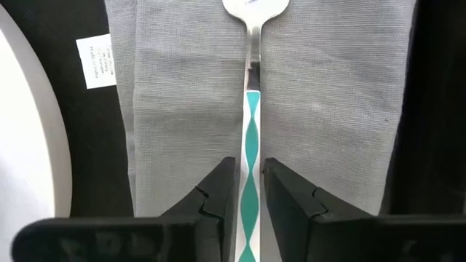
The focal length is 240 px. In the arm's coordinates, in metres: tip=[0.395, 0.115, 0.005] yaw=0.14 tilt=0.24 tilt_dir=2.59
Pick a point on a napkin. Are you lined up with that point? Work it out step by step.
Napkin: at (182, 109)
Spot straight below the gripper: (254, 171)
Error right in the image: about -0.034 m
Error up in the image: about 0.028 m
Image right, in the arm's axes = (cos(yaw), sin(yaw)) = (cos(0.14), sin(0.14)) = (0.990, 0.140)
Image up, in the arm's axes = (-sin(yaw), cos(yaw)) = (-0.140, 0.990)
Move = error right * image right + error up * image up = -0.034 * (0.990, 0.140) + 0.028 * (-0.140, 0.990) = (-0.038, 0.023) m
Target = tip + move = (0.395, 0.115) + (-0.038, 0.023) = (0.357, 0.138) m
Length of the move = sqrt((-0.038)^2 + 0.023^2) = 0.044 m
Lined up (within 0.02 m)? 0.044 >= 0.02, so no
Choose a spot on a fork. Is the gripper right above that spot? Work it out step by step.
Fork: at (251, 109)
Spot straight below the gripper: (254, 171)
Error right in the image: about -0.002 m
Error up in the image: about 0.029 m
Image right, in the arm's axes = (cos(yaw), sin(yaw)) = (cos(0.14), sin(0.14)) = (0.990, 0.140)
Image up, in the arm's axes = (-sin(yaw), cos(yaw)) = (-0.140, 0.990)
Move = error right * image right + error up * image up = -0.002 * (0.990, 0.140) + 0.029 * (-0.140, 0.990) = (-0.006, 0.028) m
Target = tip + move = (0.395, 0.115) + (-0.006, 0.028) = (0.389, 0.143) m
Length of the move = sqrt((-0.006)^2 + 0.028^2) = 0.029 m
Lined up (within 0.02 m)? 0.029 >= 0.02, so no
